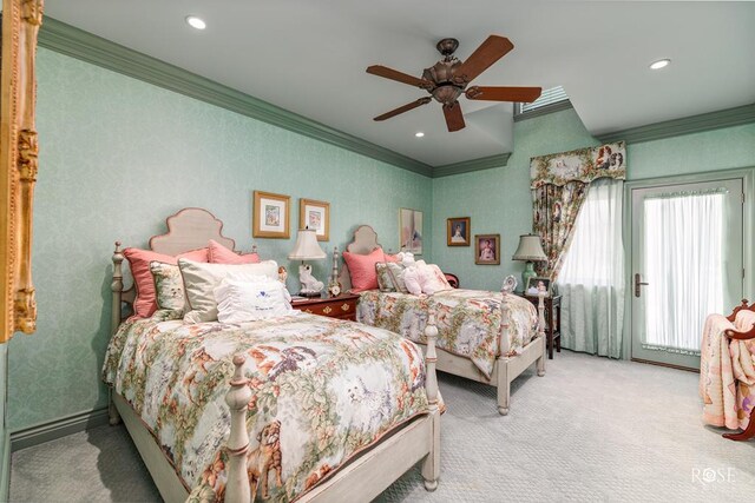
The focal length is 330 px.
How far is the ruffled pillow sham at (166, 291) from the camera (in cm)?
217.6
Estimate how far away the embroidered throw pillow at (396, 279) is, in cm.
361.1
